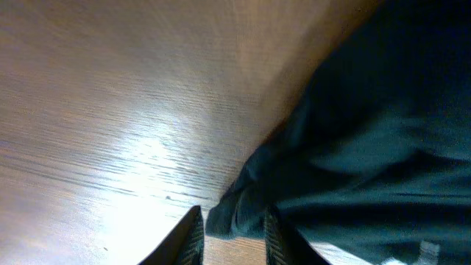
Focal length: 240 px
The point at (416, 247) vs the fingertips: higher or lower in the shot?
Lower.
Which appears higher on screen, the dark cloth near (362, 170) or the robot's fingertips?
The dark cloth near (362, 170).
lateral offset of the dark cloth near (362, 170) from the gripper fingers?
Right by 5.3 centimetres.
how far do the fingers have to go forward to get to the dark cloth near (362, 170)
~1.2 centimetres.
